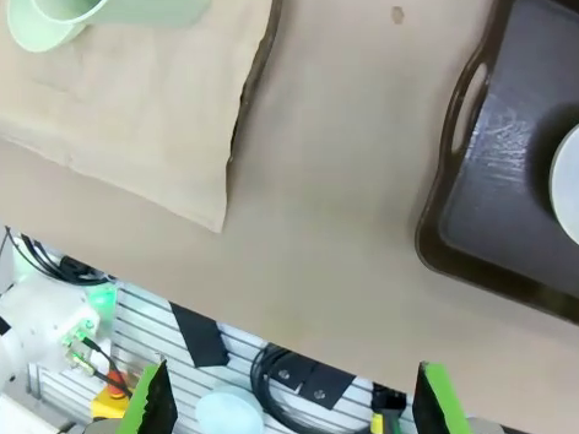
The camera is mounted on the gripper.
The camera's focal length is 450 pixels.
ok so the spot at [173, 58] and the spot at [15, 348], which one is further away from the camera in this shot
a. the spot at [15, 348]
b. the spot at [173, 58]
a
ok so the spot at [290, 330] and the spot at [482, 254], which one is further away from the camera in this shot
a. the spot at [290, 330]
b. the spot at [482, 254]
a
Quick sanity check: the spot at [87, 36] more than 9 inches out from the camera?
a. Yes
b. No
a
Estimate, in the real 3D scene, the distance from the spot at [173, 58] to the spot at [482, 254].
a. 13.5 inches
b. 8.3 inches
a
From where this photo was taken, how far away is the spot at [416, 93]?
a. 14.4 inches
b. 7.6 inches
a
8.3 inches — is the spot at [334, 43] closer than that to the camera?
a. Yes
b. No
b
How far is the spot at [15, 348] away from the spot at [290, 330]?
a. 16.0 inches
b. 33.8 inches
a
